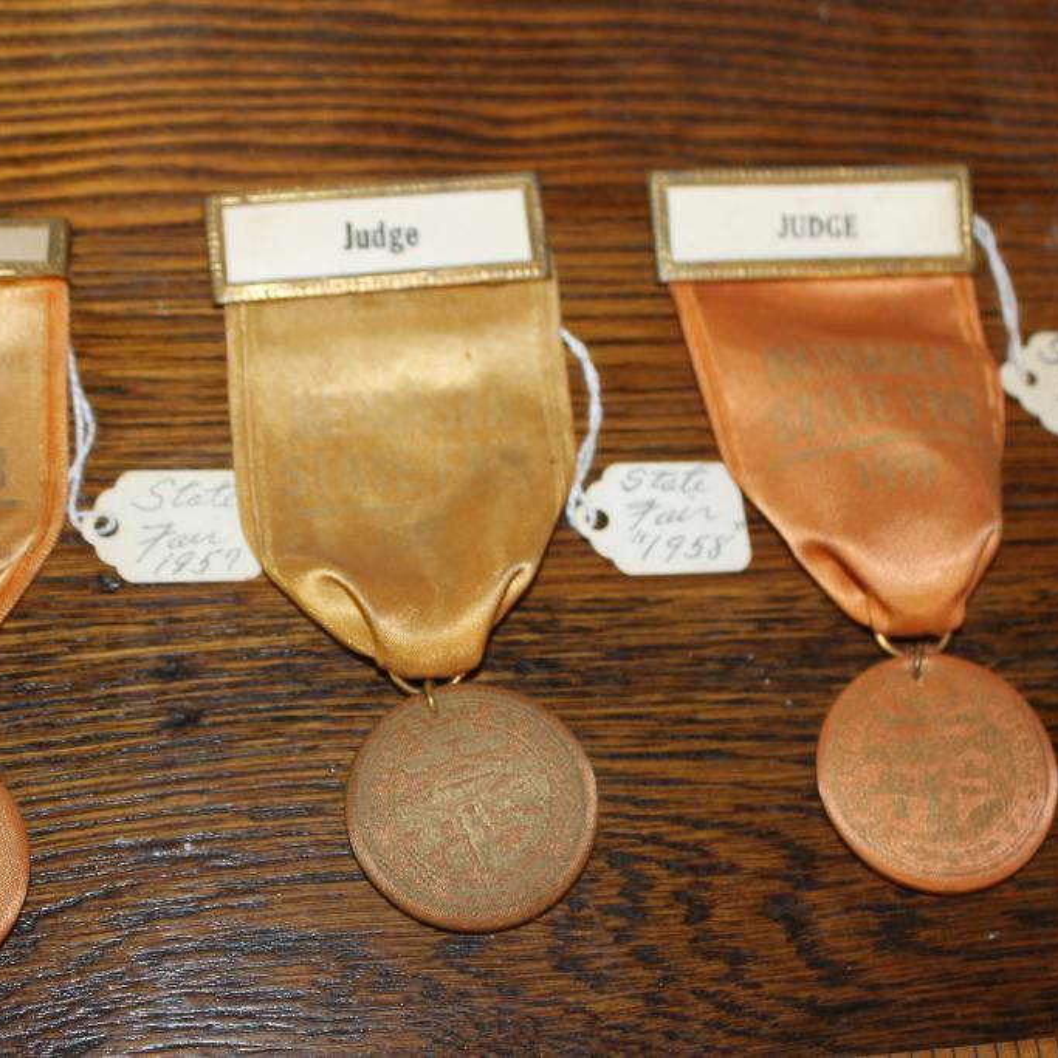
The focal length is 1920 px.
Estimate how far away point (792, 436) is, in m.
0.30
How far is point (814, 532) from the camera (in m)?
0.29
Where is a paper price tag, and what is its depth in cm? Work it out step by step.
Position in the image: (669, 518)
Edges: (587, 499), (747, 532)
Apparent size = √((747 − 587)² + (532 − 499)²) = 163 px
Actual size ≈ 2.5 cm
Distance = focal length × actual size / apparent size = 1920 × 2.5 / 163 = 29.4 cm
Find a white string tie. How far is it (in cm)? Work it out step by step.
Position in the image: (589, 442)
Edges: (581, 340), (584, 536)
Apparent size = √((584 − 581)² + (536 − 340)²) = 196 px
Actual size ≈ 3.0 cm
Distance = focal length × actual size / apparent size = 1920 × 3.0 / 196 = 29.4 cm
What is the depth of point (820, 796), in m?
0.28
